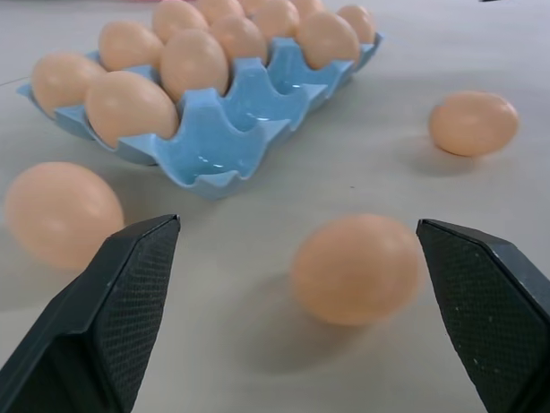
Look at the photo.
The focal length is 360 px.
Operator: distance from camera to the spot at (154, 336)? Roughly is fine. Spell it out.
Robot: eight centimetres
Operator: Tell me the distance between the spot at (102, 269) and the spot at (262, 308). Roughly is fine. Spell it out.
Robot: eight centimetres
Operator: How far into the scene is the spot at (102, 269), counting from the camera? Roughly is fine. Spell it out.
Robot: seven centimetres
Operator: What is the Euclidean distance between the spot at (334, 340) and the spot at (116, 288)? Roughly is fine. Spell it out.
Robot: nine centimetres
